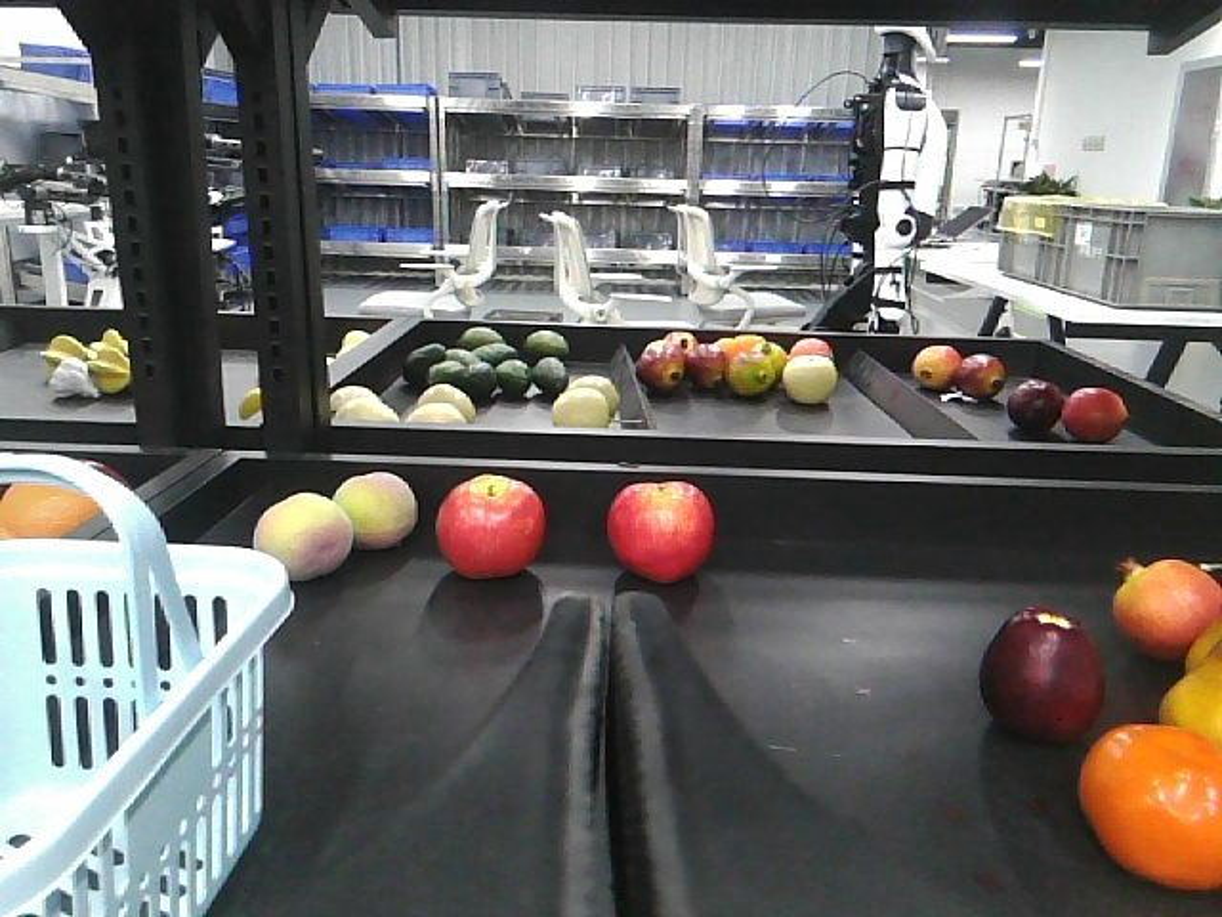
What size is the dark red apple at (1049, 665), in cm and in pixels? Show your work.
Real size ~ 8.1 cm
Opposite edges: (1017, 731), (1073, 619)
Apparent size = sqrt((1073 - 1017)**2 + (731 - 619)**2) = 125 px
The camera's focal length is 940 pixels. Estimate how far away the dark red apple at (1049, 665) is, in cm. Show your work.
Distance from the camera = focal length * real size / apparent size = 940 * 8.1 / 125 = 60.9 cm
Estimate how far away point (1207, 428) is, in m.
1.18
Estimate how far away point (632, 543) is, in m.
0.82
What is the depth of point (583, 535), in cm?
94.5
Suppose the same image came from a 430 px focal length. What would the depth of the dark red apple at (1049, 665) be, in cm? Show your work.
Distance from the camera = focal length * real size / apparent size = 430 * 8.1 / 125 = 27.9 cm
